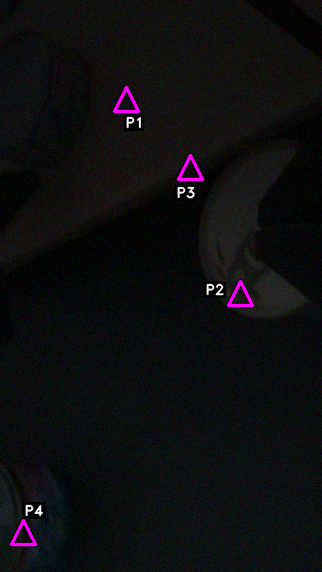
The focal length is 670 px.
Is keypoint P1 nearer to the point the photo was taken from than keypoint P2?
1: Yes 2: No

2: No

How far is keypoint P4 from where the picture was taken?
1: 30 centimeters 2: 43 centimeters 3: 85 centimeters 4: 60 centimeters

2: 43 centimeters

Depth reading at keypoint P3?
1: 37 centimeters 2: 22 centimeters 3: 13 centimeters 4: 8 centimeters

1: 37 centimeters

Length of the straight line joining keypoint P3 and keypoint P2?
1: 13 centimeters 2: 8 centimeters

2: 8 centimeters

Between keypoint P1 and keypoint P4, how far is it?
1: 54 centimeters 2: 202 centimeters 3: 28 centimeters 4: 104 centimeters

3: 28 centimeters

